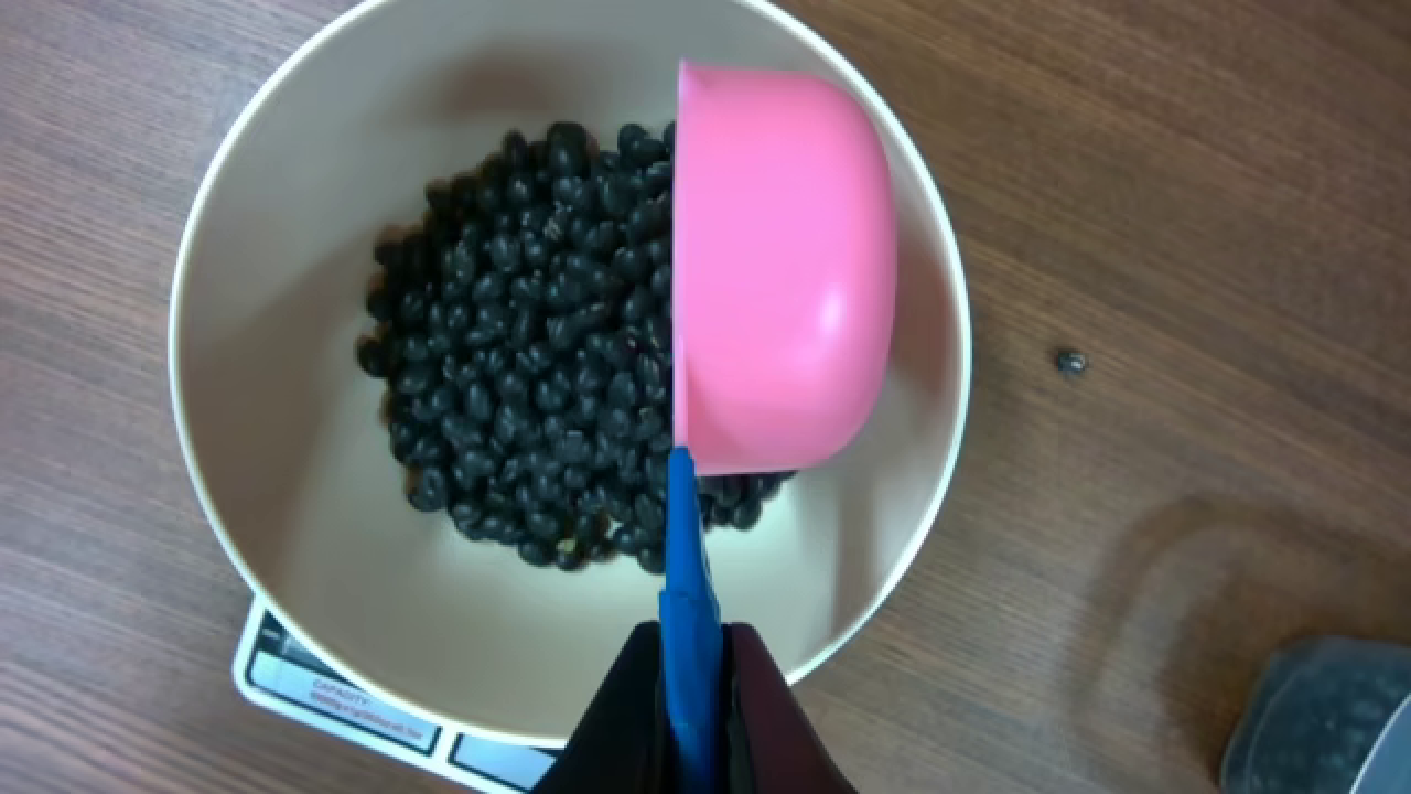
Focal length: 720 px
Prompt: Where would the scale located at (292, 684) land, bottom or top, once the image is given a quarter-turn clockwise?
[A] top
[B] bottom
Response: A

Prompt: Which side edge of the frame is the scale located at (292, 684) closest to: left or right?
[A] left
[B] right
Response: A

